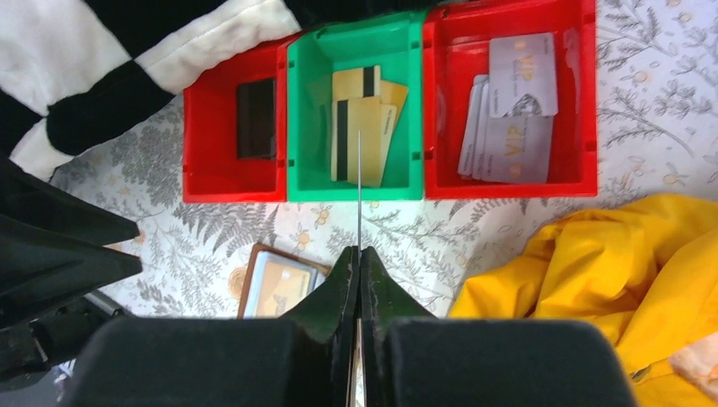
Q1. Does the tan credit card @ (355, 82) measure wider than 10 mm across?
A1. yes

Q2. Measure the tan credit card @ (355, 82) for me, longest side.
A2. 52 mm

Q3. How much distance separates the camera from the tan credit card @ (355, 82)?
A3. 382 mm

